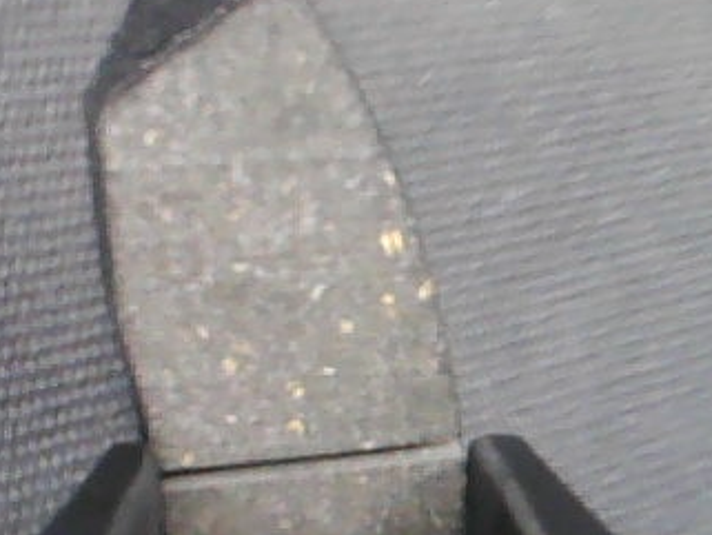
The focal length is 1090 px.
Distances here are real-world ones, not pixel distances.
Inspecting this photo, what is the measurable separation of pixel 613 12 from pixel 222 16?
0.106 m

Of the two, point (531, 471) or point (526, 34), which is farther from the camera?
point (526, 34)

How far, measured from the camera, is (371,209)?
0.115 meters

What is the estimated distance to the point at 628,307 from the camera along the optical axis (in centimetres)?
18.9

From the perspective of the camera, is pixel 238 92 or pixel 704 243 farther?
pixel 704 243

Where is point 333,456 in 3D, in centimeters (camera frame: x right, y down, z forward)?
(-0.2, 2.0, 11.8)

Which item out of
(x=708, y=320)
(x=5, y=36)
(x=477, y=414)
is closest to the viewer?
(x=5, y=36)

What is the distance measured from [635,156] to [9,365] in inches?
4.42

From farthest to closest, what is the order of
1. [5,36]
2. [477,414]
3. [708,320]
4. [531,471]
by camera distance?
[708,320]
[477,414]
[5,36]
[531,471]

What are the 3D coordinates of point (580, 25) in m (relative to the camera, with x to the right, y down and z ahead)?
(0.039, -0.042, 0.193)

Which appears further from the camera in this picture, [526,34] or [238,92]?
[526,34]

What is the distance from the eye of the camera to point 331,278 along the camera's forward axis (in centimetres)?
11.6

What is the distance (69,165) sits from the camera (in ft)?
0.490

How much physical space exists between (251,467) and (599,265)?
90 mm

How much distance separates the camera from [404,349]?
0.385 feet

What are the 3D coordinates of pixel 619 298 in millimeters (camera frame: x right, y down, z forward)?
(45, 5, 189)

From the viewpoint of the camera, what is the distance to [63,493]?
0.469ft

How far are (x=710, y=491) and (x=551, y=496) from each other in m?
0.095

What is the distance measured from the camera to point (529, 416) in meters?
0.177

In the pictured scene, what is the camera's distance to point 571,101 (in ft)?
0.623

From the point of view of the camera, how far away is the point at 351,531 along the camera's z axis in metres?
0.118

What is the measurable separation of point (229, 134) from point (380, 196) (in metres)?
0.017

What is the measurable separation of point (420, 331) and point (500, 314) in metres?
0.063
